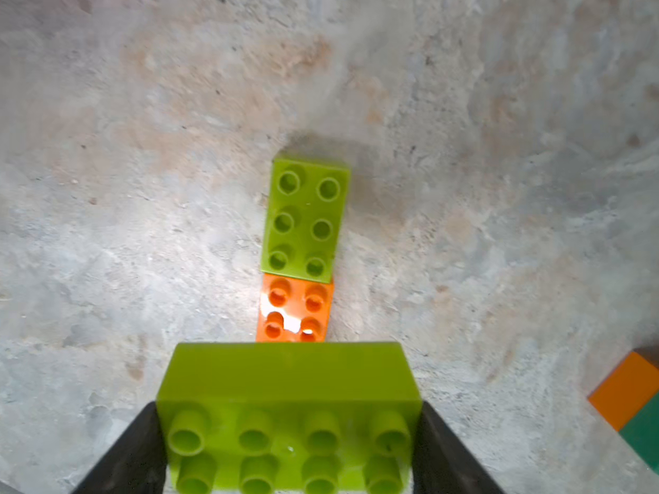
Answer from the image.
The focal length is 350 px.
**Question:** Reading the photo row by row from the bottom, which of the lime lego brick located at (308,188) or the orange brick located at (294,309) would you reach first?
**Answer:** the orange brick

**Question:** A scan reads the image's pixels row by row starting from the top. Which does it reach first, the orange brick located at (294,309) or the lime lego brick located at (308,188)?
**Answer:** the lime lego brick

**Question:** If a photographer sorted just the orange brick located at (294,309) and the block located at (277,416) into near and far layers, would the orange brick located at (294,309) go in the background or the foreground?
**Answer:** the background

